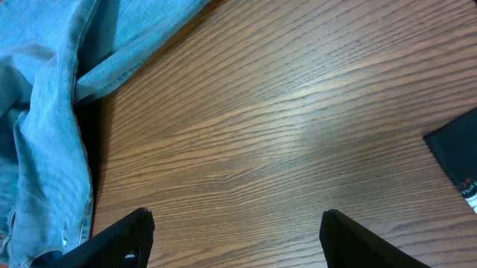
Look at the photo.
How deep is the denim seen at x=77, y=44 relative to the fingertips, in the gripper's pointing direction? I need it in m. 0.244 meters
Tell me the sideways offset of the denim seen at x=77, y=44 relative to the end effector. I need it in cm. Left by 20.0 centimeters
